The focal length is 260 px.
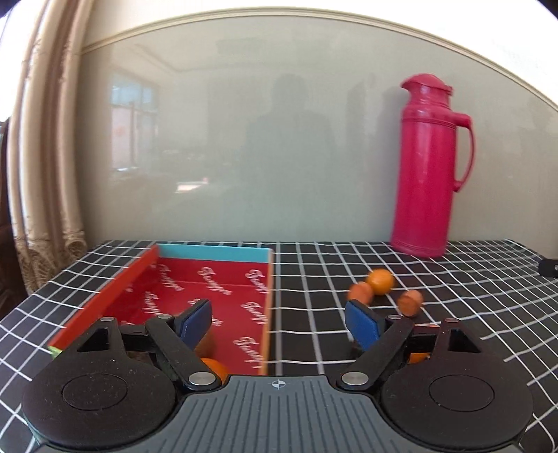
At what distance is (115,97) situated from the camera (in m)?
0.48

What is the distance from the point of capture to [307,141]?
1.746 feet

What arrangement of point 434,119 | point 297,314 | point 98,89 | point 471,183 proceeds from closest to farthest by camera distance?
point 297,314, point 434,119, point 98,89, point 471,183

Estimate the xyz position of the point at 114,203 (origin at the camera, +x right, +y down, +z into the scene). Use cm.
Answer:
(-41.6, -9.5, 56.3)

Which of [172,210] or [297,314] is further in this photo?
[172,210]

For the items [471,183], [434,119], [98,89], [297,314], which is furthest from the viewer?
[471,183]

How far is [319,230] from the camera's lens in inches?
23.21

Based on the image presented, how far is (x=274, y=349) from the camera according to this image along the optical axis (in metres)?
0.24

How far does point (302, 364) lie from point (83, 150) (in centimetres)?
70.7

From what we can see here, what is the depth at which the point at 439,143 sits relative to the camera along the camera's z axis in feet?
1.36

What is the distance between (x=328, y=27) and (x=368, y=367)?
2.157 feet

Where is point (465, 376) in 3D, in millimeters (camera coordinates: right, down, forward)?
(51, 38, 51)

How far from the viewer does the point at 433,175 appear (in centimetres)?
44.0

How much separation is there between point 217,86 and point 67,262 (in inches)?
22.45

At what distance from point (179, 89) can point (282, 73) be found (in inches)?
9.27

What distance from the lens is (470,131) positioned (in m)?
0.40

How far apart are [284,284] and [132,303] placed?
213 mm

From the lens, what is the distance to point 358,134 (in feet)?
1.73

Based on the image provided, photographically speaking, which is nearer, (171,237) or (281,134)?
(281,134)

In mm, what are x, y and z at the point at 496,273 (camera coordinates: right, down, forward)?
(444, 66, 390)

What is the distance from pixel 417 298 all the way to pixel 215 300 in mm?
257

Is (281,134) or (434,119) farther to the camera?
(281,134)

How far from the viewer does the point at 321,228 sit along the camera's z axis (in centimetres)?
58.8
